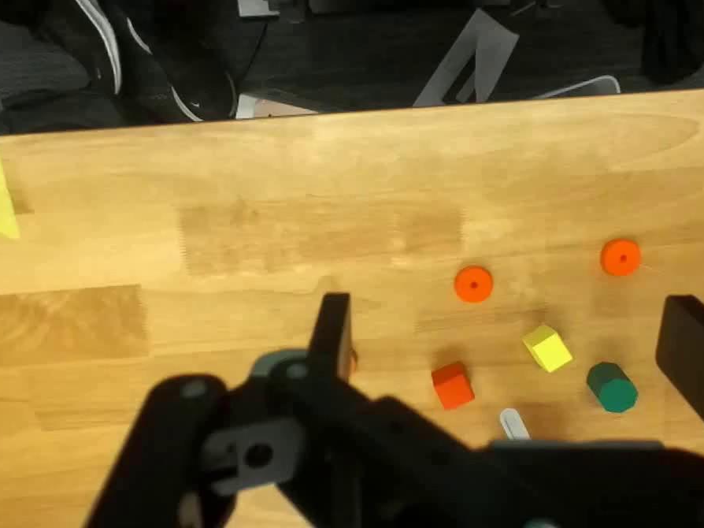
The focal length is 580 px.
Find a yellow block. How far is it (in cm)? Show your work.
Location: (546, 345)
Edges: (534, 329), (560, 366)
Span in the image = √((560 − 534)² + (366 − 329)²) = 45 px
Actual span ≈ 4.3 cm
Depth = focal length × actual span / span in the image = 580 × 4.3 / 45 = 55.4 cm
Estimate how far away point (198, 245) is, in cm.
55.2
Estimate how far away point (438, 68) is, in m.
1.249
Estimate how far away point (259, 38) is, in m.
1.223
